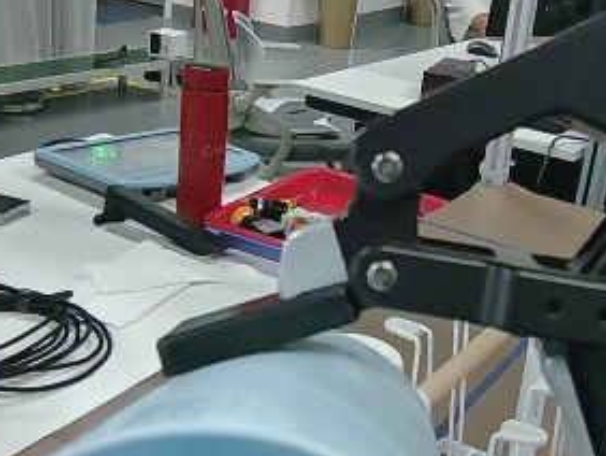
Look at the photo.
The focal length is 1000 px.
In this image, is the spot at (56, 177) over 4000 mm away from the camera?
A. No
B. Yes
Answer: A. No
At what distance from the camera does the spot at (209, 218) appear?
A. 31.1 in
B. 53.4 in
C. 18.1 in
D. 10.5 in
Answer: B. 53.4 in
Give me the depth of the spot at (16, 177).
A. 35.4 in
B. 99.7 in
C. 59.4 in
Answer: C. 59.4 in
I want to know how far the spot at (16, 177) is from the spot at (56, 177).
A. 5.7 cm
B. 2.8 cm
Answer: A. 5.7 cm
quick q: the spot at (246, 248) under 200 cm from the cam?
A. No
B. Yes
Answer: B. Yes
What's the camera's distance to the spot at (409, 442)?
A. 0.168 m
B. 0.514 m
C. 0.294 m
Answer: A. 0.168 m
